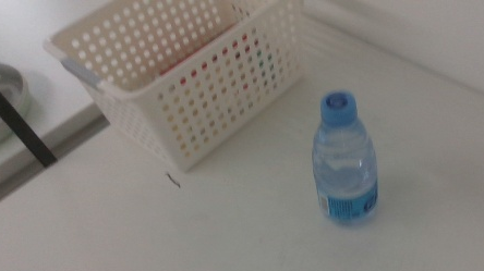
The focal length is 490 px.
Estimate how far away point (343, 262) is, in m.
0.506
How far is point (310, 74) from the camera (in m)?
0.691
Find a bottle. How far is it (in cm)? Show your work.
Position in the image: (345, 168)
Edge pixels: (313, 158), (375, 155)
Apparent size = √((375 - 313)² + (158 - 155)²) = 62 px
True size ≈ 6.0 cm
Distance from the camera = focal length × true size / apparent size = 490 × 6.0 / 62 = 47.4 cm
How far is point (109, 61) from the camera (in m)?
0.645
